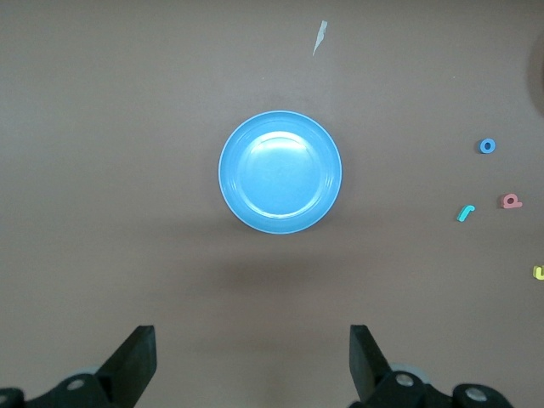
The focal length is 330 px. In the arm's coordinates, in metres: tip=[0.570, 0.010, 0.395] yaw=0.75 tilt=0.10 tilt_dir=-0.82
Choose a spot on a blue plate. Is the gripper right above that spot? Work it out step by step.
Blue plate: at (280, 165)
Spot straight below the gripper: (268, 201)
Gap right in the picture ≈ 0.022 m
Gap up in the picture ≈ 0.059 m
Picture right, in the arm's axes = (cos(yaw), sin(yaw)) = (cos(0.75), sin(0.75)) = (0.732, 0.682)
Picture up, in the arm's axes = (-sin(yaw), cos(yaw)) = (-0.682, 0.732)
Move = gap right × picture right + gap up × picture up = 0.022 × (0.732, 0.682) + 0.059 × (-0.682, 0.732) = (-0.024, 0.058) m
New position = tip + move = (0.570, 0.010) + (-0.024, 0.058) = (0.546, 0.068) m
Distance to move = √((-0.024)² + 0.058²) = 0.063 m
Lined up (within 0.02 m)? 0.063 ≥ 0.02, so no
